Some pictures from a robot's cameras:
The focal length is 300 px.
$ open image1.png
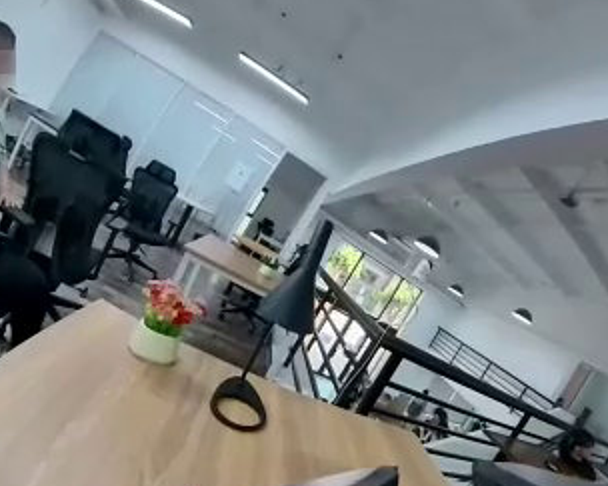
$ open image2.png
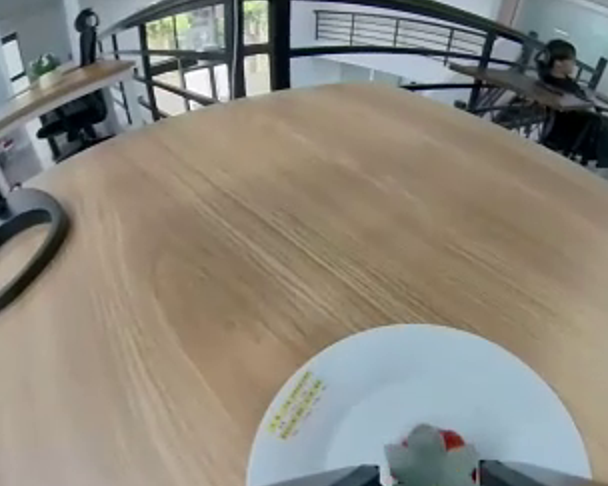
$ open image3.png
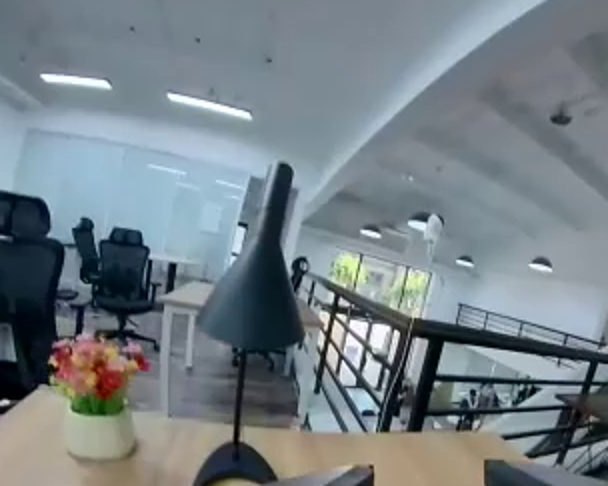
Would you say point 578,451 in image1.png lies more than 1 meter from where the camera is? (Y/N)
Y

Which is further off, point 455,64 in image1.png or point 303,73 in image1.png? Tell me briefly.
My answer is point 303,73 in image1.png.

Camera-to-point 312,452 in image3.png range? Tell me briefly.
Its depth is about 0.54 meters.

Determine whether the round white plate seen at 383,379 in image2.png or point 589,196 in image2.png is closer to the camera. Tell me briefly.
The round white plate seen at 383,379 in image2.png.

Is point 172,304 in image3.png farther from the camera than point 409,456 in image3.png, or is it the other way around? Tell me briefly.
Looks like point 172,304 in image3.png.

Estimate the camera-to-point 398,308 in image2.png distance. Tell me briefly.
It's roughly 0.17 meters from the lens.

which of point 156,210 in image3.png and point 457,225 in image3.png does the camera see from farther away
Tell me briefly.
Point 457,225 in image3.png lies farther out.

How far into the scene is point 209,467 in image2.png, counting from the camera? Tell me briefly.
Maybe 0.12 meters.

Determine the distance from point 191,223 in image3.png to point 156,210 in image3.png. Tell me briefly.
0.57 meters

